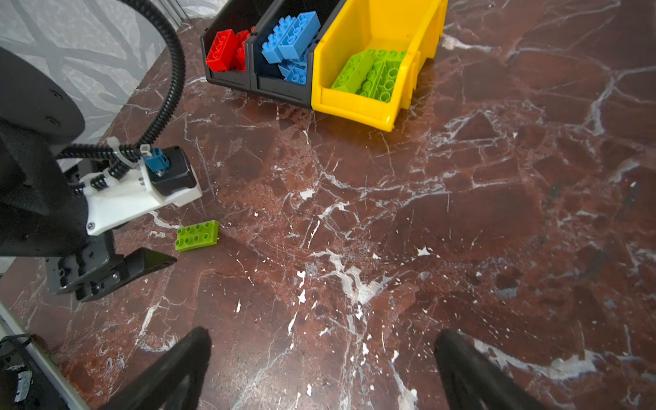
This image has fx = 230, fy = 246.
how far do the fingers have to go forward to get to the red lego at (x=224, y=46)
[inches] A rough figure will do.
15 in
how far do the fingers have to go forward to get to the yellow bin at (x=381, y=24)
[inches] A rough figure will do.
14 in
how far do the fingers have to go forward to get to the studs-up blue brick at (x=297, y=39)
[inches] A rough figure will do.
13 in
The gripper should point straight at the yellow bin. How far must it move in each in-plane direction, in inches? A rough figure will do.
3 in right / 6 in up
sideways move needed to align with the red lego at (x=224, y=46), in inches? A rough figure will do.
6 in left
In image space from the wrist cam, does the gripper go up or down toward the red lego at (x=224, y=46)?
up
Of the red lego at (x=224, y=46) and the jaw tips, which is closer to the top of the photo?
the red lego at (x=224, y=46)
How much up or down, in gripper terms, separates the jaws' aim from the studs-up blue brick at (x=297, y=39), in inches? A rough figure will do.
5 in up
